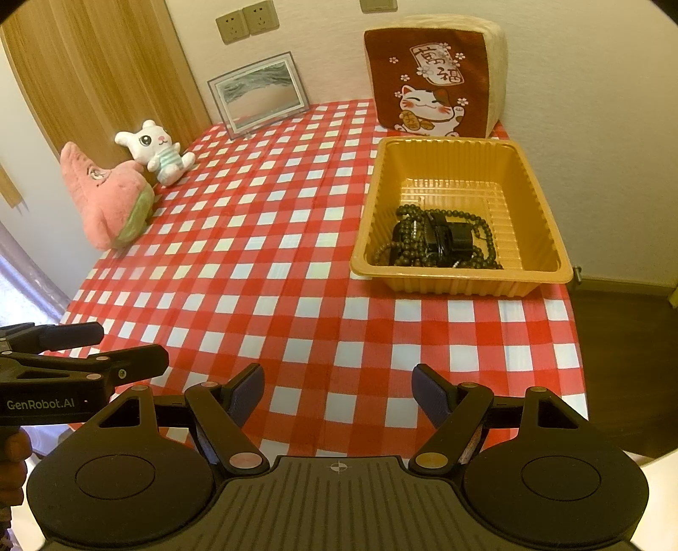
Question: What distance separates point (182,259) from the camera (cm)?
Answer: 44.5cm

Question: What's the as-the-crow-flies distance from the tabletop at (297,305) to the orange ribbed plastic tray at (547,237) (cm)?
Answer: 27.6cm

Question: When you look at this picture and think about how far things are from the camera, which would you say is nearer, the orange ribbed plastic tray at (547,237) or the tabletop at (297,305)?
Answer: the orange ribbed plastic tray

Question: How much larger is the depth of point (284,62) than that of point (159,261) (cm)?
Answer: 15.1cm

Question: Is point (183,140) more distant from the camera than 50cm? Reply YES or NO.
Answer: YES

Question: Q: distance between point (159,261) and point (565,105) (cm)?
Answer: 98.0cm

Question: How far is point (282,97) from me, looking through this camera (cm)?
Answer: 65.5cm

